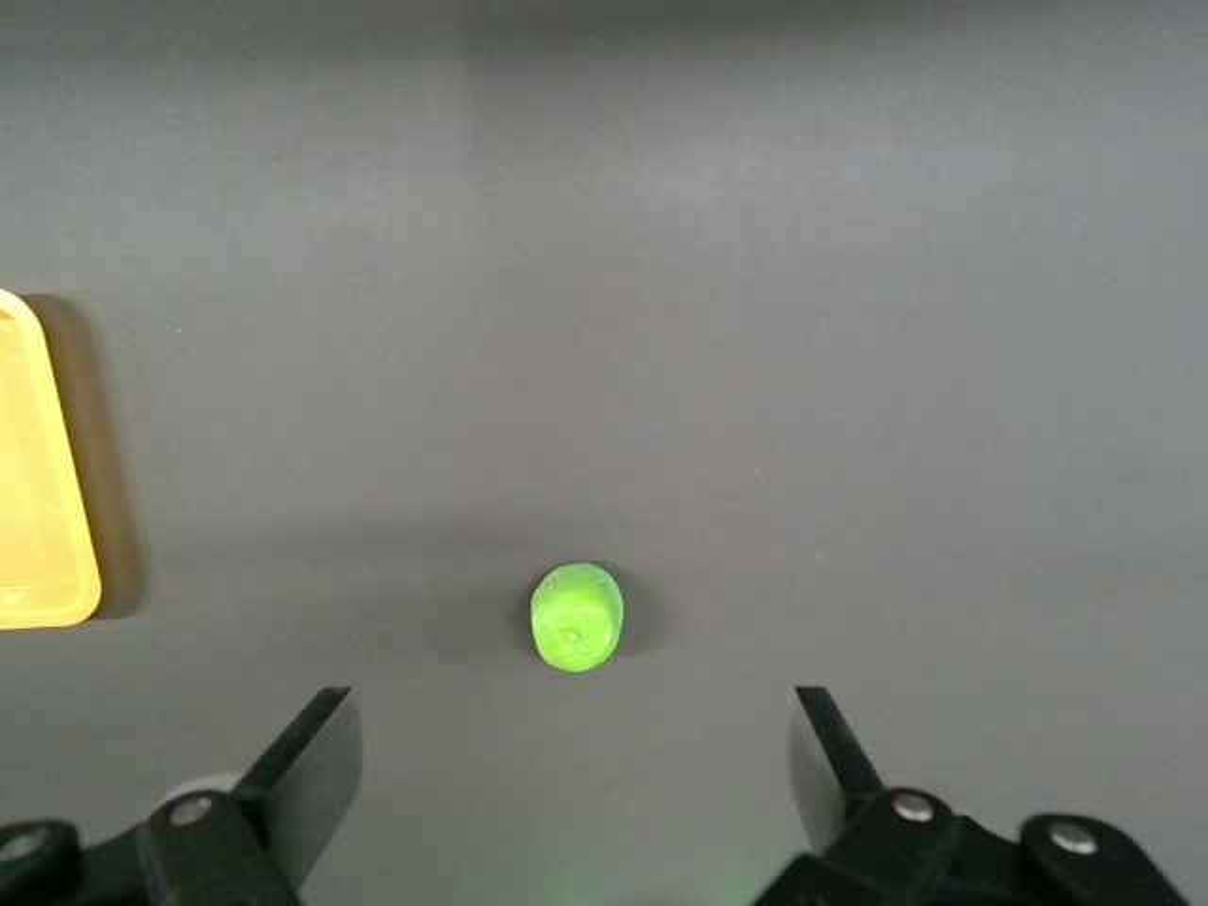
width (the apple): 3 inches
